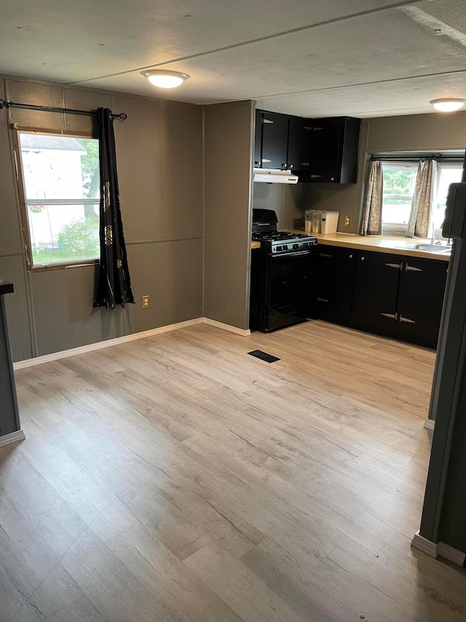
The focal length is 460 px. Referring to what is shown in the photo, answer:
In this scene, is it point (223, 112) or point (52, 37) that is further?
point (223, 112)

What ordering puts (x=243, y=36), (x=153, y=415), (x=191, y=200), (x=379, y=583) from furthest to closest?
(x=191, y=200)
(x=153, y=415)
(x=243, y=36)
(x=379, y=583)

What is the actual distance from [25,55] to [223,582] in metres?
3.16

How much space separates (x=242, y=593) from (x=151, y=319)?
3354 millimetres

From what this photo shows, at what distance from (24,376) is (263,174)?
3.03m

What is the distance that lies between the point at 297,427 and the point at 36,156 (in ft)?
9.80

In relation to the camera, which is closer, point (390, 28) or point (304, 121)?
point (390, 28)

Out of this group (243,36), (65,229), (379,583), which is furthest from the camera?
(65,229)

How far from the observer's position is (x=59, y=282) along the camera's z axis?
13.4ft

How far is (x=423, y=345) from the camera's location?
470cm

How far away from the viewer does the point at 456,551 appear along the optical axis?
6.67 feet

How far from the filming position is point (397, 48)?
2.44 metres

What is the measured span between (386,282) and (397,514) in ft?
9.59

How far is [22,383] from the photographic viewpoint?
3.70 m

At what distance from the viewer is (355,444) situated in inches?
116

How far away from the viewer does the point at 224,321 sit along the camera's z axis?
5.18 meters

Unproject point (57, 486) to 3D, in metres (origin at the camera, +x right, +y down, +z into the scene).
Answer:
(-0.95, 0.94, 2.49)

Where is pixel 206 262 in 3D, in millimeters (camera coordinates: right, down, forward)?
(-301, -544, 5215)

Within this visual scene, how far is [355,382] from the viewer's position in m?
3.87

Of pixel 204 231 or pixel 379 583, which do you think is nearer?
pixel 379 583

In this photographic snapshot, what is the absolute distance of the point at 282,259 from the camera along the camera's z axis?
4.96 meters

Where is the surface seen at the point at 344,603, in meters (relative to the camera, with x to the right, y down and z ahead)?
(0.44, 1.15, 1.81)

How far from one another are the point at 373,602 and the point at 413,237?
14.5 ft
